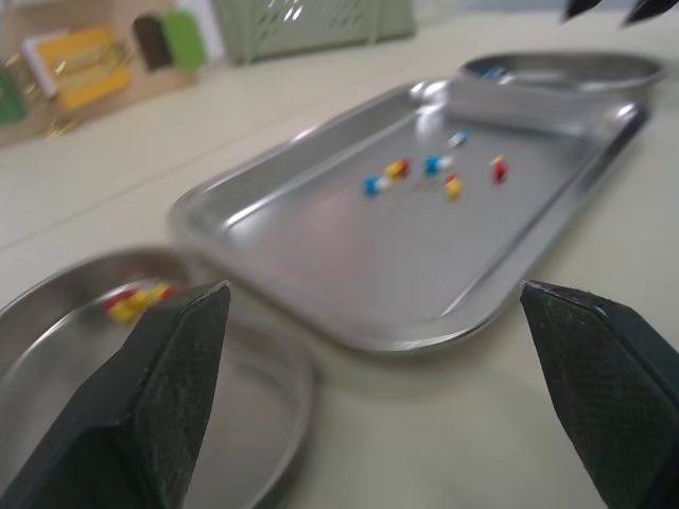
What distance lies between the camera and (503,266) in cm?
17.4

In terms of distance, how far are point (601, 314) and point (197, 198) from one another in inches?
9.30

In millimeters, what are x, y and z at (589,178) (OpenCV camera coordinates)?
(132, -41, 221)

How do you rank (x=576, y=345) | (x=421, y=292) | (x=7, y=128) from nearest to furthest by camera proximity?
(x=576, y=345) < (x=421, y=292) < (x=7, y=128)

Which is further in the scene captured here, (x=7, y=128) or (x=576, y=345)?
(x=7, y=128)

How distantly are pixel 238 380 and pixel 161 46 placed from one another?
0.54 m

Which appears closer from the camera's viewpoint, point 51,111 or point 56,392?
point 56,392

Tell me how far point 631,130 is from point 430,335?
8.44 inches

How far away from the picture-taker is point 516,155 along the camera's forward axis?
0.30m

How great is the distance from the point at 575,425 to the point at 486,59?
45.2 centimetres

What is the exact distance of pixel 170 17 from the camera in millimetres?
536

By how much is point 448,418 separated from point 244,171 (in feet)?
0.68

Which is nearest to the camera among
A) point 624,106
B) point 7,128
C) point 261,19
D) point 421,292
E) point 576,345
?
point 576,345

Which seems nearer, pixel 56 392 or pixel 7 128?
pixel 56 392

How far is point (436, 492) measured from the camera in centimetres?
12.4

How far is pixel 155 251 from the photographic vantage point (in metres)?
0.22

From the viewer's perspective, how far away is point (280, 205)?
0.29 meters

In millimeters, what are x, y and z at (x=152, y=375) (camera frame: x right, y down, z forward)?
(-28, 18, 61)

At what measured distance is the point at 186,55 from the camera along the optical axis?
0.57 meters

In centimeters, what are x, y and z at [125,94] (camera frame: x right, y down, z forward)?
(-28.6, -21.1, 54.2)

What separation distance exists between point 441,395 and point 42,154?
19.53 inches

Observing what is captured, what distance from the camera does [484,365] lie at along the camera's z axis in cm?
16.2

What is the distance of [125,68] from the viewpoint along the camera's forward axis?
527 millimetres
